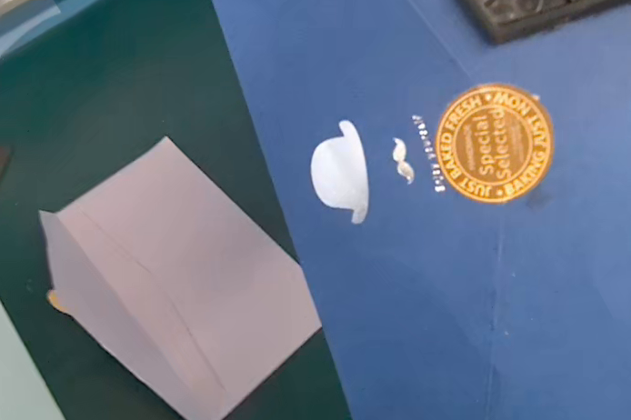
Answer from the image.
- If the photo is flipped horizontally, on which side of the round gold seal would the blue envelope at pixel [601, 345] appear: left or right?
- left
- With image rows numbered from the top starting at zero, is the row number of the blue envelope smaller than that of the round gold seal?
- no
- If this image were rotated a full 360 degrees, on which side of the round gold seal would the blue envelope be, left or right?
- right
